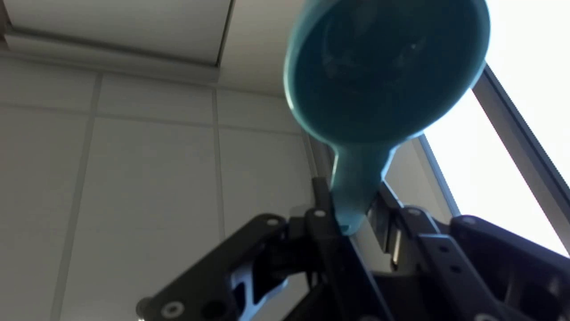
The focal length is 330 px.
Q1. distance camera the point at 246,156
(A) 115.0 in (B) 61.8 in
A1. B

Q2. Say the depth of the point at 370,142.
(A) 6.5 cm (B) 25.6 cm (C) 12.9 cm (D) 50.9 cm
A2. C

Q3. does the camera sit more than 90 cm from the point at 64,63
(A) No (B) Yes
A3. B

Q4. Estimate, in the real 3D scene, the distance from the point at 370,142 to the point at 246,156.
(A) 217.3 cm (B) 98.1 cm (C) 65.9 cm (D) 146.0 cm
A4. D

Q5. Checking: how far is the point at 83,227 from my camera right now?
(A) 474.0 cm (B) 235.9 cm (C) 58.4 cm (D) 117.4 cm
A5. D

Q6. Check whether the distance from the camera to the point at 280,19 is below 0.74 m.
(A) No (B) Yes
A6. A

